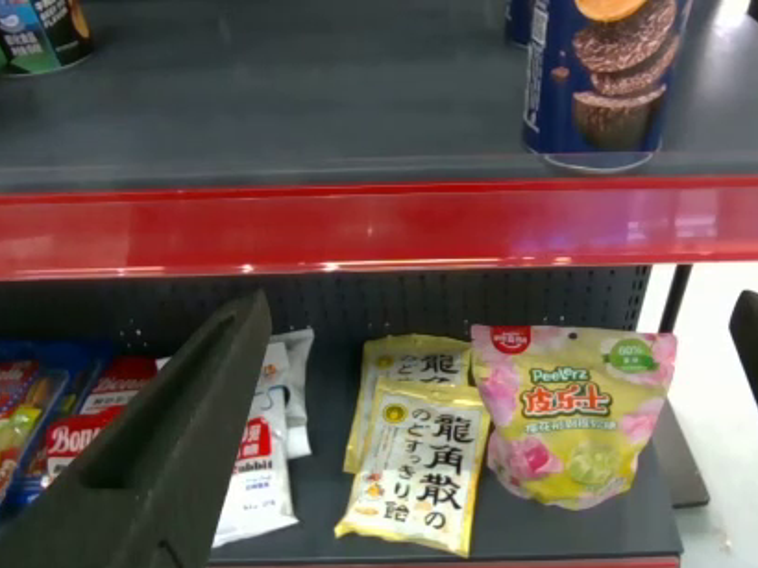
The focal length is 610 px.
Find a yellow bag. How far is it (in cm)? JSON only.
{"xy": [413, 493], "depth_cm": 61.8}
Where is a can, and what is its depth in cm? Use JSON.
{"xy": [607, 43], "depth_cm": 23.3}
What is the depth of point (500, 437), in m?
0.60
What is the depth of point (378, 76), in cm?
36.7
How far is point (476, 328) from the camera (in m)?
0.54
